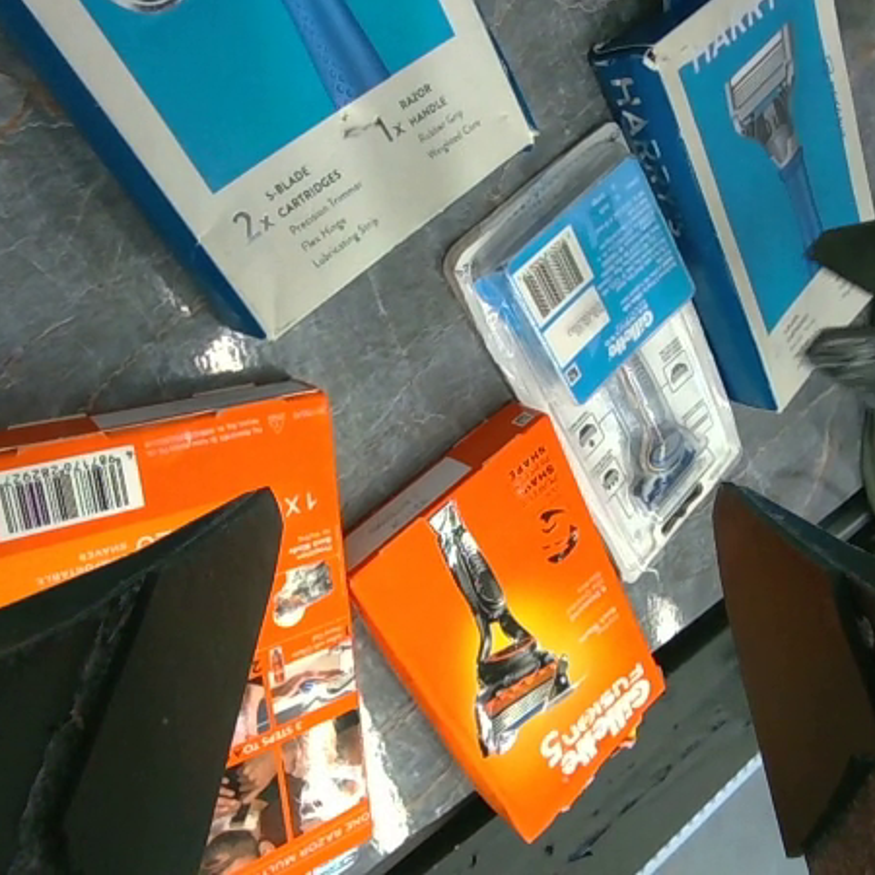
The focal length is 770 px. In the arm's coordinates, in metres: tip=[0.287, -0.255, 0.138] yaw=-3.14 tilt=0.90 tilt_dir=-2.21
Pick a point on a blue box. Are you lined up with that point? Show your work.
Blue box: at (728, 92)
Going straight down, the gripper lands at: (289, 418)
Error right in the picture ≈ 0.189 m
Error up in the picture ≈ 0.114 m
Picture right, in the arm's axes = (cos(yaw), sin(yaw)) = (cos(-3.14), sin(-3.14)) = (-1.000, -0.002)
Picture up, in the arm's axes = (-sin(yaw), cos(yaw)) = (0.002, -1.000)
Move = error right × picture right + error up × picture up = 0.189 × (-1.000, -0.002) + 0.114 × (0.002, -1.000) = (-0.189, -0.114) m
New position = tip + move = (0.287, -0.255) + (-0.189, -0.114) = (0.098, -0.369) m
Length of the move = √((-0.189)² + (-0.114)²) = 0.221 m
Lined up (within 0.02 m)? 0.221 ≥ 0.02, so no
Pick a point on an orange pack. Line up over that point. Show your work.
Orange pack: at (489, 597)
Going straight down, the gripper lands at: (289, 418)
Error right in the picture ≈ 0.079 m
Error up in the picture ≈ -0.083 m
Picture right, in the arm's axes = (cos(yaw), sin(yaw)) = (cos(-3.14), sin(-3.14)) = (-1.000, -0.002)
Picture up, in the arm's axes = (-sin(yaw), cos(yaw)) = (0.002, -1.000)
Move = error right × picture right + error up × picture up = 0.079 × (-1.000, -0.002) + (-0.083) × (0.002, -1.000) = (-0.079, 0.083) m
New position = tip + move = (0.287, -0.255) + (-0.079, 0.083) = (0.208, -0.172) m
Length of the move = √((-0.079)² + 0.083²) = 0.115 m
Lined up to begin with (within 0.02 m)? 0.115 ≥ 0.02, so no
